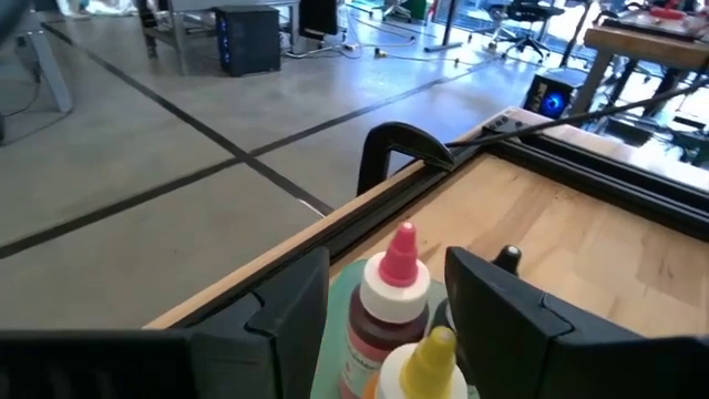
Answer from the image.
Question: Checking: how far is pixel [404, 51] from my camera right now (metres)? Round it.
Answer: 3.75 metres

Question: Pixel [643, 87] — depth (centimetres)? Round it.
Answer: 256 centimetres

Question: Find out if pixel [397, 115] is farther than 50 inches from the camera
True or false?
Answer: true

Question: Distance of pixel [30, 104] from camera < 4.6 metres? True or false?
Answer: true

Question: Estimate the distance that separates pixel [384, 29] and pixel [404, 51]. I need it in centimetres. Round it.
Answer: 86 centimetres

